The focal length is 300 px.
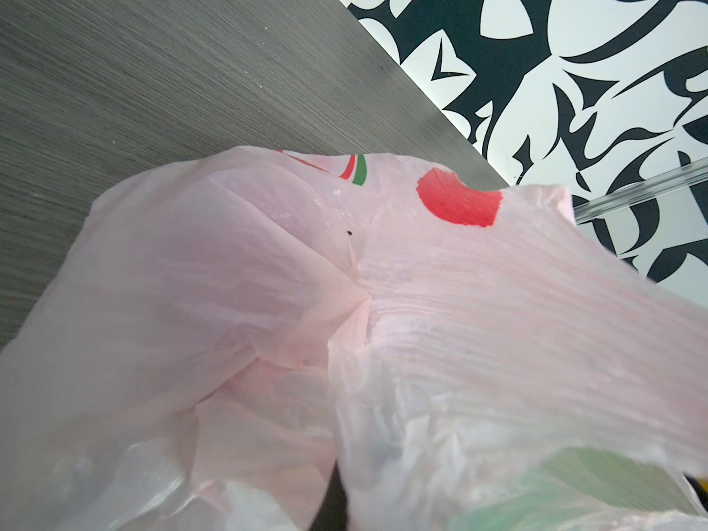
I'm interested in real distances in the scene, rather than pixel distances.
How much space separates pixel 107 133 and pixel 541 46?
0.61 meters

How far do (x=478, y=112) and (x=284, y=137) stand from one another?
1.552ft

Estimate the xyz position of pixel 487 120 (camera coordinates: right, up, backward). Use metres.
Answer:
(0.278, 0.281, -0.594)

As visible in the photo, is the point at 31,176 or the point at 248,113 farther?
the point at 248,113

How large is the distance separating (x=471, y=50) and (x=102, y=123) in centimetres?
52.7

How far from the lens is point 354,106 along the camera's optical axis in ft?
1.18

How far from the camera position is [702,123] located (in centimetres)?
56.7

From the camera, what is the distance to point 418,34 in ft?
1.53

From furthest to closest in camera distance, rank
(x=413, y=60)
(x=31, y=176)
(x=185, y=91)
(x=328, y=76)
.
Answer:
(x=413, y=60) → (x=328, y=76) → (x=185, y=91) → (x=31, y=176)

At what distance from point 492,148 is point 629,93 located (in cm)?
24.9

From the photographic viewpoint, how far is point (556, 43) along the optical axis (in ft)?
1.52

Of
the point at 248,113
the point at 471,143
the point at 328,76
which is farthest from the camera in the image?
the point at 471,143

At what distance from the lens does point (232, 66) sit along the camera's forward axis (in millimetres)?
258

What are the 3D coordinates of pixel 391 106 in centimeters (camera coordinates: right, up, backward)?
(5.6, 21.6, -42.1)

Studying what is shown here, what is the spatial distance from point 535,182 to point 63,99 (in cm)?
85.6

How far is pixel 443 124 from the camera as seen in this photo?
0.53m

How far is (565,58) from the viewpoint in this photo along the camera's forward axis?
1.585 feet

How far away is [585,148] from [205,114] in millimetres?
777

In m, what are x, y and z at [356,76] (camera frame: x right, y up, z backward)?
(0.005, 0.232, -0.381)

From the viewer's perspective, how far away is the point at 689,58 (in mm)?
466

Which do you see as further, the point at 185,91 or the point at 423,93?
the point at 423,93

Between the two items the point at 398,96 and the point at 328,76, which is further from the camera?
the point at 398,96

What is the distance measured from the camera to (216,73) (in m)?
0.24
